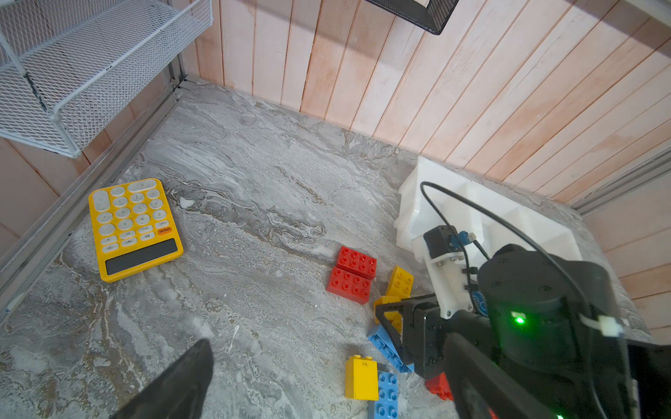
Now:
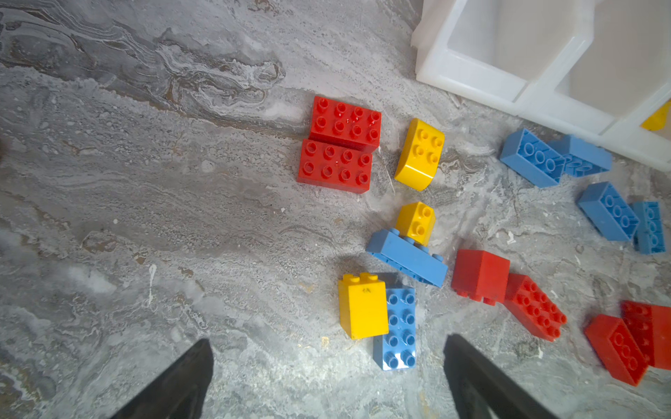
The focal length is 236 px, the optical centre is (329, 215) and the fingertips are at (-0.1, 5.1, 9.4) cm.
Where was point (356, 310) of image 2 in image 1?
[357, 377]
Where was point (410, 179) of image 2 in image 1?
[393, 300]
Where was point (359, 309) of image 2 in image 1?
[359, 377]
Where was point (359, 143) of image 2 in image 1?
[364, 273]
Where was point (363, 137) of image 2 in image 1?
[366, 270]
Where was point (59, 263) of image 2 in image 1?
[190, 314]
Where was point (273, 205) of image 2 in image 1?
[311, 302]
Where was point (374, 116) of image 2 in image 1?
[372, 260]
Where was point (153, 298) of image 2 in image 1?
[232, 347]
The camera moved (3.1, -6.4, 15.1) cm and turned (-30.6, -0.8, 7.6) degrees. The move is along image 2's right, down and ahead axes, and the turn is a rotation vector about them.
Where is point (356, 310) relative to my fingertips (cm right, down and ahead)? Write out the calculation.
Same point in image 1: (357, 377)
Lens distortion: small, but non-square pixels can throw off triangulation
Depth by eye ≈ 18.5 cm
Right of the camera ≈ 2.1 cm
Down from the camera ≈ 6.9 cm
From the fingertips = (right, down, depth) − fingertips = (2.1, 6.9, 18.5) − (-0.1, 5.1, 9.4) = (2.2, 1.8, 9.1) cm
Between the fingers? no
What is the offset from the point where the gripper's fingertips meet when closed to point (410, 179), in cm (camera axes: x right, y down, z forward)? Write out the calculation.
Same point in image 1: (393, 300)
Lens distortion: small, but non-square pixels can throw off triangulation
Depth by eye ≈ 23.3 cm
Right of the camera ≈ 8.1 cm
Down from the camera ≈ -3.4 cm
From the fingertips = (right, down, depth) − fingertips = (8.1, -3.4, 23.3) − (-0.1, 5.1, 9.4) = (8.2, -8.5, 13.9) cm
Between the fingers? no
